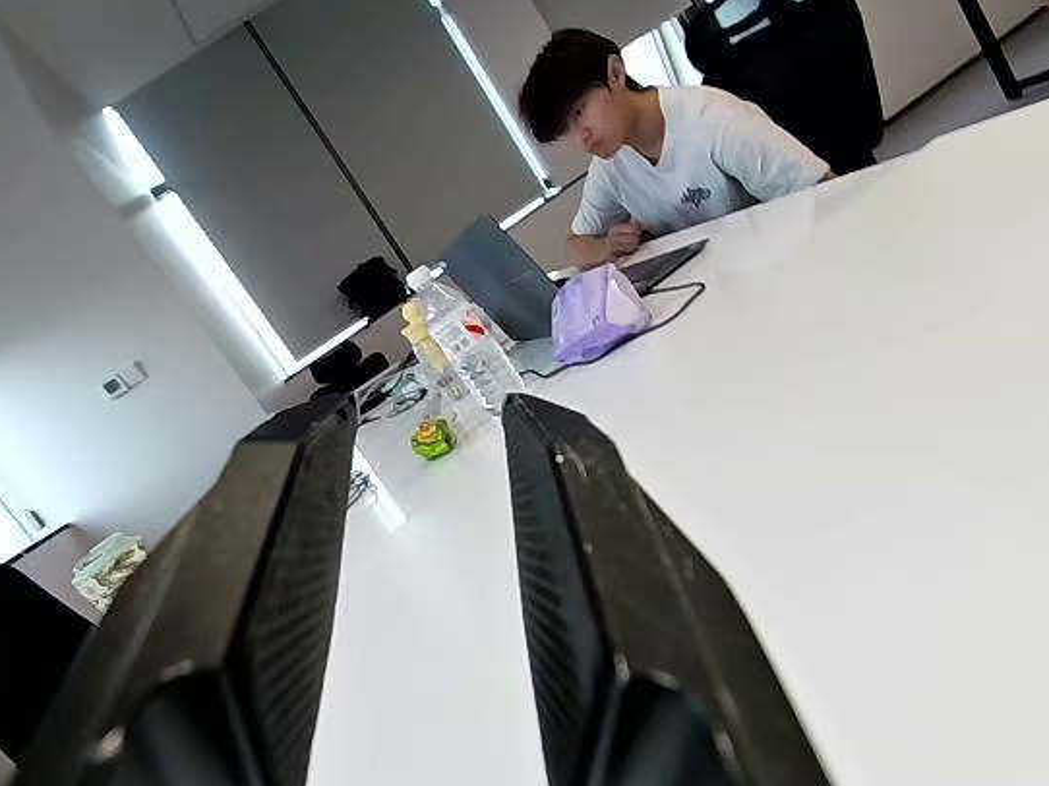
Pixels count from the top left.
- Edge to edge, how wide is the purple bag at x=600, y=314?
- approximately 11.9 centimeters
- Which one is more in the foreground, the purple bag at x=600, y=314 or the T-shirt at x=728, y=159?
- the purple bag
